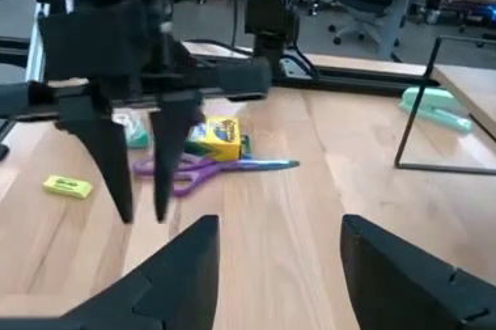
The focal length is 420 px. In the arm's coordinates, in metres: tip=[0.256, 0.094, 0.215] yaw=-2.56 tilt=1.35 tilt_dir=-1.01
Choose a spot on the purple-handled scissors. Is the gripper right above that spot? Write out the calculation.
Purple-handled scissors: at (210, 166)
Where the gripper would land: below the image
Offset right in the image: about -0.026 m
Offset up in the image: about 0.340 m
Image right, in the arm's axes = (cos(yaw), sin(yaw)) = (cos(-2.56), sin(-2.56)) = (-0.836, -0.549)
Image up, in the arm's axes = (-sin(yaw), cos(yaw)) = (0.549, -0.836)
Move = offset right * image right + offset up * image up = -0.026 * (-0.836, -0.549) + 0.340 * (0.549, -0.836) = (0.208, -0.270) m
Goal = tip + move = (0.256, 0.094) + (0.208, -0.270) = (0.464, -0.176) m
Length of the move = sqrt(0.208^2 + (-0.270)^2) = 0.341 m
Lined up (within 0.02 m)? 0.341 >= 0.02, so no
